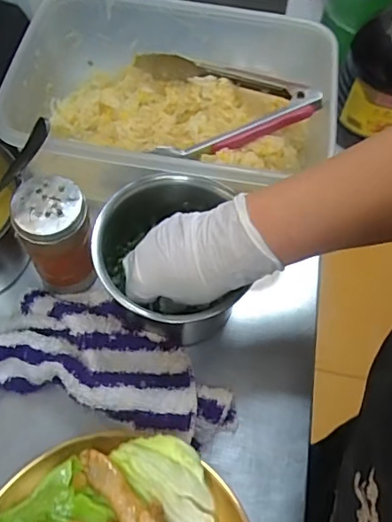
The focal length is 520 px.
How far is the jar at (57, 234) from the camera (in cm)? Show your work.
Endpoints: (46, 175), (57, 293)
Real span ≈ 10.4 cm
Apparent span = √((57 - 46)² + (293 - 175)²) = 119 px
Depth = focal length × real span / apparent span = 520 × 10.4 / 119 = 45.4 cm
